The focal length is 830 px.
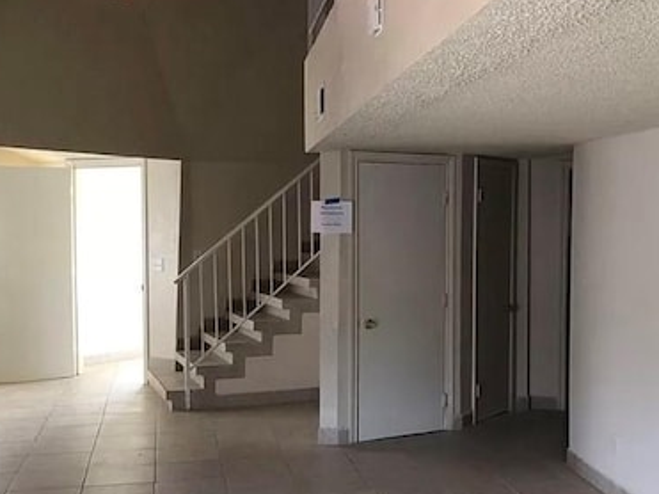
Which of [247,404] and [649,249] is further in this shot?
[247,404]

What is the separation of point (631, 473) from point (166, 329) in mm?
4894

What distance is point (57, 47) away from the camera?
619 centimetres

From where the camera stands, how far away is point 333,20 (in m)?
4.40

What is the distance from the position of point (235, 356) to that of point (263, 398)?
1.45 ft

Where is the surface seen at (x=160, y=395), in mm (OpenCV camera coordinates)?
(-1464, 1300, 7523)

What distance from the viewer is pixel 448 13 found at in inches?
86.0

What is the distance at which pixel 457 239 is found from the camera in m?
5.95

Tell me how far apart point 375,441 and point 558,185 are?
2.58m

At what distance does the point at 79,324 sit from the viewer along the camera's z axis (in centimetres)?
888

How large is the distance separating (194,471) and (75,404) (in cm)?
246

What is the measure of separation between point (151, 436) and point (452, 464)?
2256 millimetres

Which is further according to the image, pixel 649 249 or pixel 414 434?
pixel 414 434

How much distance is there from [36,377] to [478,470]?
503 cm

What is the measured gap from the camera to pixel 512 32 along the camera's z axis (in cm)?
206

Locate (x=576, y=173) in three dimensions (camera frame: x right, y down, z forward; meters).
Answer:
(1.51, -0.45, 5.00)

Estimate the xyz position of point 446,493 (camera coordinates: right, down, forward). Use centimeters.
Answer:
(66, 138, 464)

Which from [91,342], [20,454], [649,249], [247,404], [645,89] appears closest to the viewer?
[645,89]

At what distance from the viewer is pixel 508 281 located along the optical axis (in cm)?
654

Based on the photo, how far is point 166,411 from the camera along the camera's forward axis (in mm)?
6973

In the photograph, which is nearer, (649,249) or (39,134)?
(649,249)

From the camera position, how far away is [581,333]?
16.2 ft

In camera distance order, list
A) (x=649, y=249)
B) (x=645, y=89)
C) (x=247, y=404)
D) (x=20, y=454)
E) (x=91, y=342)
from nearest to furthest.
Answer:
(x=645, y=89), (x=649, y=249), (x=20, y=454), (x=247, y=404), (x=91, y=342)
